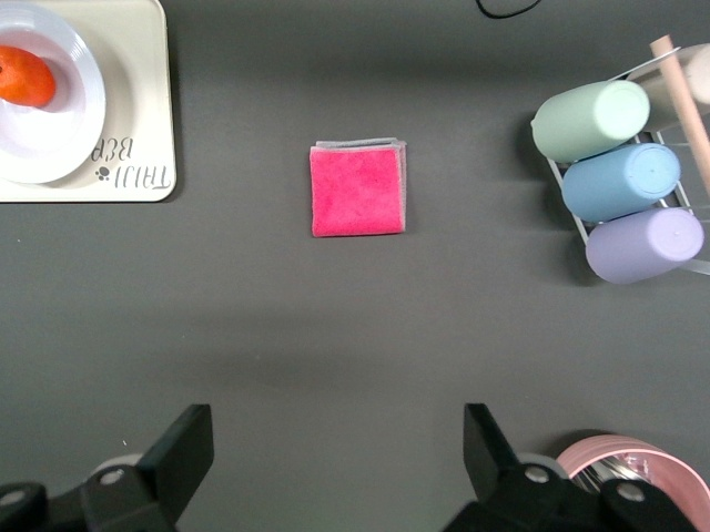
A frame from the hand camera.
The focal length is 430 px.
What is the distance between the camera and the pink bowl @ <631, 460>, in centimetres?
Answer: 55.6 cm
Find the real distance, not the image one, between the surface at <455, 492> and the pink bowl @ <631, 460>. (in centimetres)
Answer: 24.0 cm
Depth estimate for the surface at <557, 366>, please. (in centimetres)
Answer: 58.7 cm
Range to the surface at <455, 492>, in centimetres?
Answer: 62.6 cm
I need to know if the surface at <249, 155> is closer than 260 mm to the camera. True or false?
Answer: false
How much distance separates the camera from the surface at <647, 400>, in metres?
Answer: 0.586 m
